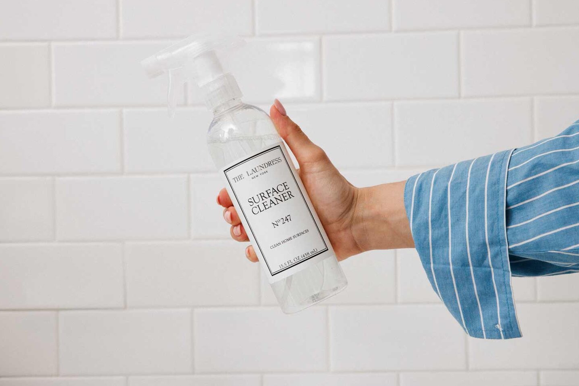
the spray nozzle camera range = 69.8 centimetres
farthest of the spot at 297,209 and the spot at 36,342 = the spot at 36,342
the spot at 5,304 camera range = 101.4 centimetres
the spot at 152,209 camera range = 100.6 centimetres
